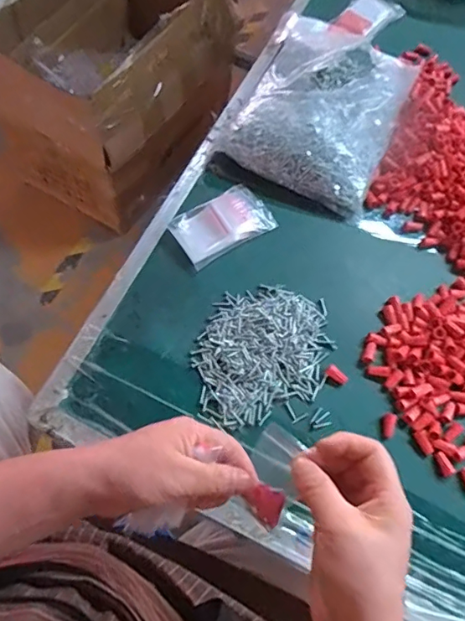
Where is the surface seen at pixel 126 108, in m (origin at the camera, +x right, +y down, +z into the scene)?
(-0.242, -0.463, 1.095)

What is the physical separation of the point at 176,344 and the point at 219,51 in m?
1.117

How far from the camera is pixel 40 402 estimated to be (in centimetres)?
49.3

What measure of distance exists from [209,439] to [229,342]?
0.160m

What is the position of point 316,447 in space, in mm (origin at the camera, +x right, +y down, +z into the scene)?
(60, 97, 363)

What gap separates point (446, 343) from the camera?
1.769 feet

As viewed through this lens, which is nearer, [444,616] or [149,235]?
[444,616]

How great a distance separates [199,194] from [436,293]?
31.3 cm

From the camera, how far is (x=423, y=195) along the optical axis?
62.7cm

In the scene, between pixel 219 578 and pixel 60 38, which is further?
pixel 60 38

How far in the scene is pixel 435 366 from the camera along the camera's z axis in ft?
1.726

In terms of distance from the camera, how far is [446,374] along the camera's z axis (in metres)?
0.522

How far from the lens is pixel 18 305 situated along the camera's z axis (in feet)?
4.405

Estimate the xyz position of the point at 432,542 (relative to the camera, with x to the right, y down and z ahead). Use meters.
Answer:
(0.184, 0.212, 0.473)

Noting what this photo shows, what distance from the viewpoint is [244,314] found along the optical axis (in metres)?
0.537

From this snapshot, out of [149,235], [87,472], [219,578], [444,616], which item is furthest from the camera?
[149,235]

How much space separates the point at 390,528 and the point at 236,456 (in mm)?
114

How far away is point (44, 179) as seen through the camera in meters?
1.391

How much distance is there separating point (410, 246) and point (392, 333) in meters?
0.132

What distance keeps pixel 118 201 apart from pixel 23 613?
3.718 feet

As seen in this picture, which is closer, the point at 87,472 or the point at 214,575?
the point at 87,472

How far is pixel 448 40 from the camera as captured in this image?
2.578ft

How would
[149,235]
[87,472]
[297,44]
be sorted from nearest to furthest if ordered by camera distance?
[87,472]
[149,235]
[297,44]
